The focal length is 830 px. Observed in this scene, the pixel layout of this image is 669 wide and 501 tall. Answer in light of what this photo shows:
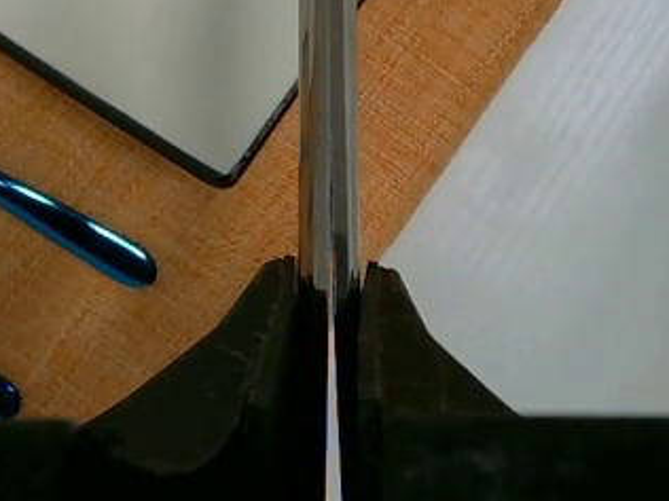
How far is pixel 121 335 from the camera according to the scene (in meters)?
0.233

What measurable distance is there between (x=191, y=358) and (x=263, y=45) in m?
0.128

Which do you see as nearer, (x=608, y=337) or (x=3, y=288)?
(x=3, y=288)

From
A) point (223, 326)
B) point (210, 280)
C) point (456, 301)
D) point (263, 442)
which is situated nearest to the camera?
point (263, 442)

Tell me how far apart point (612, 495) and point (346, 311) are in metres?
0.091

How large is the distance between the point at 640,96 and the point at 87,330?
18.1cm

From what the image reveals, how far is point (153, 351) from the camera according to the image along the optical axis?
23.6 centimetres

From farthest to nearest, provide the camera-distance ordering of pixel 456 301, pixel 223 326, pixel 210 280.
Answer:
pixel 456 301
pixel 210 280
pixel 223 326

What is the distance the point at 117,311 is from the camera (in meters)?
0.231

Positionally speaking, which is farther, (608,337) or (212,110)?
(608,337)

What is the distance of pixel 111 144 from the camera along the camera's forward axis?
22.1 cm

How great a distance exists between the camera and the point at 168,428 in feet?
0.261

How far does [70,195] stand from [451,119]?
106mm

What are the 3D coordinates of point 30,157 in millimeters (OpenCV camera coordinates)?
(-79, -24, 218)

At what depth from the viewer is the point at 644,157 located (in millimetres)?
263

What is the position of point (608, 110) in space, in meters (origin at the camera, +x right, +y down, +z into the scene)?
(0.087, -0.044, 0.256)

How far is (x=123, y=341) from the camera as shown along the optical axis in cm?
23.4

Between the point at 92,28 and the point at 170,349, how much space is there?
90mm

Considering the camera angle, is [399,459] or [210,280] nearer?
[399,459]

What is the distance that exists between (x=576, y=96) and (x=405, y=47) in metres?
0.063

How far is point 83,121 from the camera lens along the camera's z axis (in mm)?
219

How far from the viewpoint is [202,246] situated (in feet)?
0.758

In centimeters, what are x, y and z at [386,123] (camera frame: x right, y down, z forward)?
(1.5, -3.5, 22.9)
